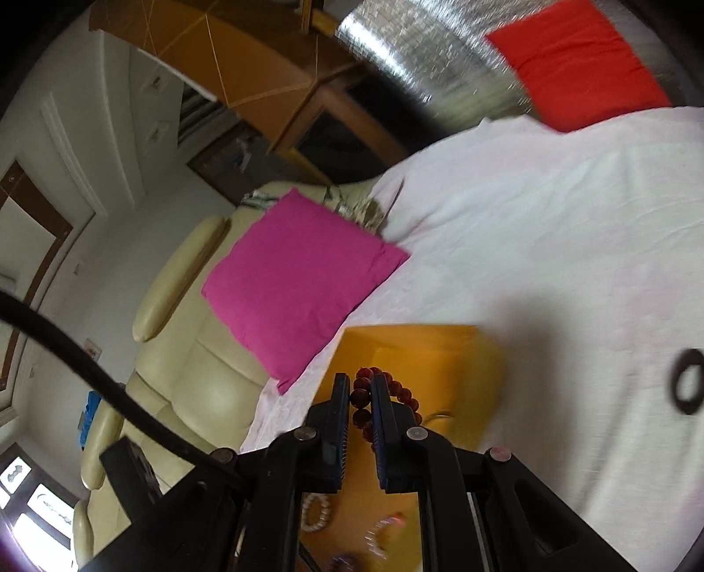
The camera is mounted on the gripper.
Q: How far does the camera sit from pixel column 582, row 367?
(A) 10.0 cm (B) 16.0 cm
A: B
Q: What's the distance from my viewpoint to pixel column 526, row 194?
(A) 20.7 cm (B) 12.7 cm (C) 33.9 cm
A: C
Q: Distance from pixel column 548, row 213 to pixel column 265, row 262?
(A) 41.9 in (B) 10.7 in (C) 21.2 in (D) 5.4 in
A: C
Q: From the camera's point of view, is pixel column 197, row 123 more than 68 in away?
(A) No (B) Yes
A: B
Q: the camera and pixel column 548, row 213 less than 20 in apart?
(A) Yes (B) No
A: A
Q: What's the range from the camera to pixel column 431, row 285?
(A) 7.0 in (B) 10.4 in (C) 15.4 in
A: C
